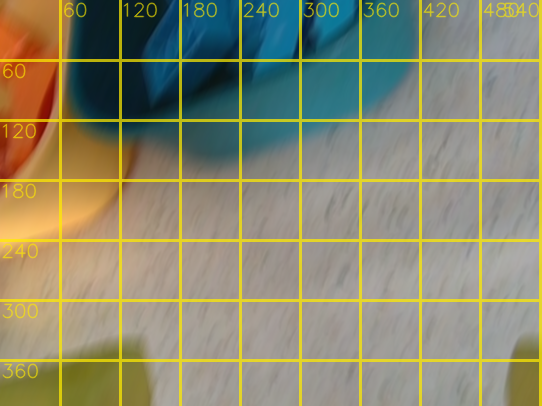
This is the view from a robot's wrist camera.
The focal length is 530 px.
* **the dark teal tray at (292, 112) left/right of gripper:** Left
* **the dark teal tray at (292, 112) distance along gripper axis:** 6 inches
